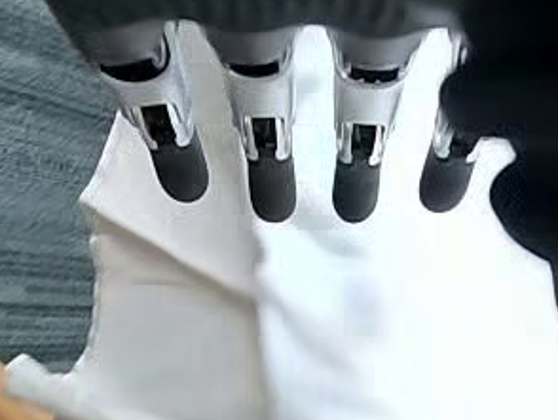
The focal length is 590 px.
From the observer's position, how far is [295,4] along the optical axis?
8.0 centimetres

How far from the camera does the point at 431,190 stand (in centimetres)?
17.3

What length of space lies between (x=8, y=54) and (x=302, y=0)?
30.83 inches

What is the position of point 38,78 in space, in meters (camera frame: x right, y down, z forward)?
(-0.280, -0.146, 0.805)

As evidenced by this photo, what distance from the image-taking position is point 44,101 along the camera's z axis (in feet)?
2.659

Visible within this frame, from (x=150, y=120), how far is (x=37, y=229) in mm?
718

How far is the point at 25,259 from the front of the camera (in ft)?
2.615

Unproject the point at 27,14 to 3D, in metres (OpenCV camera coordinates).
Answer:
(-0.283, -0.214, 0.796)

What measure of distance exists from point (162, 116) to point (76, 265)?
0.743 m

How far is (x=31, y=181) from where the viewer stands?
0.802m

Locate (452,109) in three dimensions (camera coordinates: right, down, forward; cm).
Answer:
(1.9, -1.1, 6.8)

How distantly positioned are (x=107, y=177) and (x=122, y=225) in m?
0.032

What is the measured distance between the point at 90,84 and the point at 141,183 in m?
0.487

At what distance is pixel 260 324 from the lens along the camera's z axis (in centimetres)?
32.4

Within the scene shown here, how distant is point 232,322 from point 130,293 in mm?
96

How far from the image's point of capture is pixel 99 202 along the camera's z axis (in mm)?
418

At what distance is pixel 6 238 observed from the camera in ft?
2.570

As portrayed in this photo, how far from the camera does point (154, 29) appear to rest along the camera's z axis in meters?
0.107
